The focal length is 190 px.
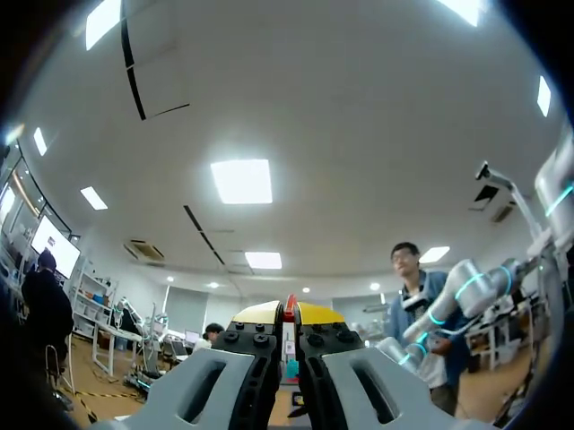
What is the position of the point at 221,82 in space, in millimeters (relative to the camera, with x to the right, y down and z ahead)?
(-535, -1059, 1091)

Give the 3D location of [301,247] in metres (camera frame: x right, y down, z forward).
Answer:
(0.167, 0.416, 2.994)

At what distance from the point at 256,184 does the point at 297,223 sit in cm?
83.0

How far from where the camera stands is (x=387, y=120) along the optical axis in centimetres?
131.2

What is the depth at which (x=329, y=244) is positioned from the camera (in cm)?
291.6

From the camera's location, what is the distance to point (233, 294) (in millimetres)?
4880

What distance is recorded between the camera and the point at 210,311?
4.689m

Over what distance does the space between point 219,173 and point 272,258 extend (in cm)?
188.0

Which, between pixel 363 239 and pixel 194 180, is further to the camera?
pixel 363 239

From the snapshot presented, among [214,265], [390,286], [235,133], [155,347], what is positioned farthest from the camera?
[390,286]

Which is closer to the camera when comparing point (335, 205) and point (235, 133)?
point (235, 133)

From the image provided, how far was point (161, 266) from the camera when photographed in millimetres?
3720

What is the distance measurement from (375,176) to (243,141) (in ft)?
4.476

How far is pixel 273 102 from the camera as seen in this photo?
1.266m

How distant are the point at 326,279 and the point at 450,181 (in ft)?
9.889

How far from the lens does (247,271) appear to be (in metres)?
3.814

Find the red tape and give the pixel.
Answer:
(289, 306)

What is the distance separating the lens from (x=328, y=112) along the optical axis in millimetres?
1321
